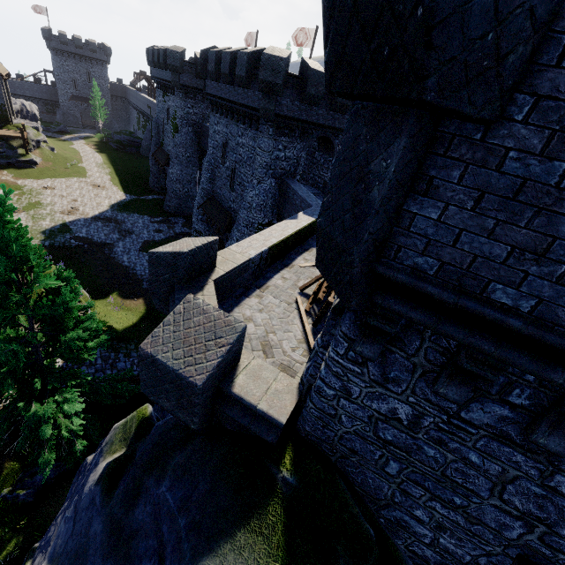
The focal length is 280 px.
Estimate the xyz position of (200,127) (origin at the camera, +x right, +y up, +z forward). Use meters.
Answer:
(-9.79, 18.58, 33.88)

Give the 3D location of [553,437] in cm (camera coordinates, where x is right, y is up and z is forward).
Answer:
(275, -158, 287)

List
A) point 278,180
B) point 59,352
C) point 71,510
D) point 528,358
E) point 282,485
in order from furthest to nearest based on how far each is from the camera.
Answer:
point 278,180 → point 59,352 → point 71,510 → point 282,485 → point 528,358

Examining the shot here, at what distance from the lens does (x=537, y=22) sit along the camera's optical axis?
161 centimetres

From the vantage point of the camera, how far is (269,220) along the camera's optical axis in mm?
21312

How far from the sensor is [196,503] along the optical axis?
15.6 feet

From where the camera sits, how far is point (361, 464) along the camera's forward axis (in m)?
4.56

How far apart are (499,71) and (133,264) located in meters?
28.0

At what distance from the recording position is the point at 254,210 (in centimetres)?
2047

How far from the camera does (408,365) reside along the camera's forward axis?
3479 millimetres

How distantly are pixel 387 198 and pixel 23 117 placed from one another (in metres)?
63.1

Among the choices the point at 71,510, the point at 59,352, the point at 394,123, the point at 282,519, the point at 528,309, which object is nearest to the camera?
the point at 394,123

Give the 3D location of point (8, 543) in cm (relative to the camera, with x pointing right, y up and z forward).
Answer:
(-989, -941, 1019)

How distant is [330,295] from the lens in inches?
355

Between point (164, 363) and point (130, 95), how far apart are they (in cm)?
8227

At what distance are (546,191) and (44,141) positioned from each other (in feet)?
192

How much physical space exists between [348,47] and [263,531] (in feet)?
19.1

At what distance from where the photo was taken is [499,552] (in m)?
3.98

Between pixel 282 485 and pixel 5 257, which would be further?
pixel 5 257

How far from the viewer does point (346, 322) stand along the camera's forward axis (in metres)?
3.69

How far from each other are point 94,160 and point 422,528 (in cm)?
5979

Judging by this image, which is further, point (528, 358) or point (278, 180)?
point (278, 180)

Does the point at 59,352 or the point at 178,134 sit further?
the point at 178,134
